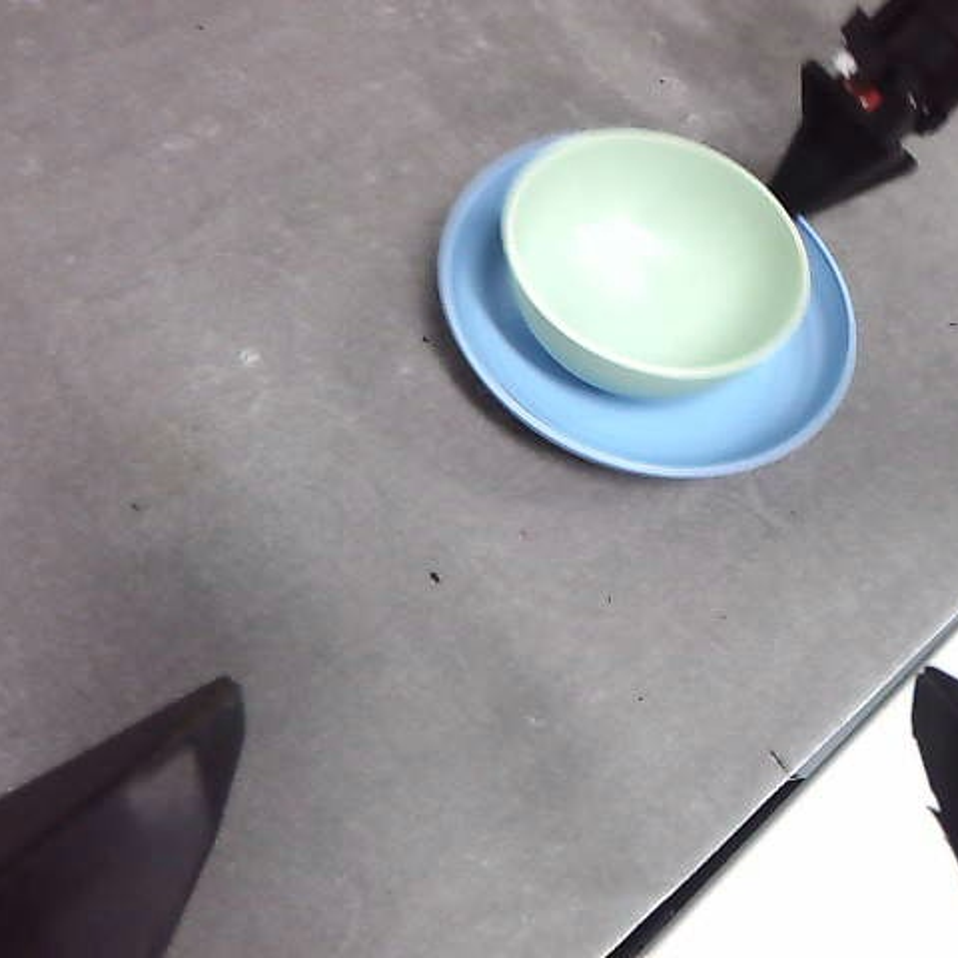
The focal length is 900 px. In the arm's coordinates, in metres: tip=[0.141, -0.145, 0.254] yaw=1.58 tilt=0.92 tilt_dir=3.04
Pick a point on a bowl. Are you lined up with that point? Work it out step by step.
Bowl: at (657, 258)
Going straight down, the gripper lands at: (494, 912)
Offset right in the picture ≈ 0.070 m
Offset up in the picture ≈ 0.312 m
Picture right, in the arm's axes = (cos(yaw), sin(yaw)) = (cos(1.58), sin(1.58)) = (-0.009, 1.000)
Picture up, in the arm's axes = (-sin(yaw), cos(yaw)) = (-1.000, -0.009)
Move = offset right · picture right + offset up · picture up = 0.070 · (-0.009, 1.000) + 0.312 · (-1.000, -0.009) = (-0.313, 0.067) m
Goal = tip + move = (0.141, -0.145) + (-0.313, 0.067) = (-0.172, -0.078) m
Length of the move = √((-0.313)² + 0.067²) = 0.320 m
Lined up (within 0.02 m)? 0.320 ≥ 0.02, so no
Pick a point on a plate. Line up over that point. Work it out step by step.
Plate: at (737, 420)
Going straight down, the gripper lands at: (494, 912)
Offset right in the picture ≈ 0.104 m
Offset up in the picture ≈ 0.212 m
Picture right, in the arm's axes = (cos(yaw), sin(yaw)) = (cos(1.58), sin(1.58)) = (-0.009, 1.000)
Picture up, in the arm's axes = (-sin(yaw), cos(yaw)) = (-1.000, -0.009)
Move = offset right · picture right + offset up · picture up = 0.104 · (-0.009, 1.000) + 0.212 · (-1.000, -0.009) = (-0.213, 0.102) m
Goal = tip + move = (0.141, -0.145) + (-0.213, 0.102) = (-0.072, -0.043) m
Length of the move = √((-0.213)² + 0.102²) = 0.236 m
Already lined up (within 0.02 m)? 0.236 ≥ 0.02, so no
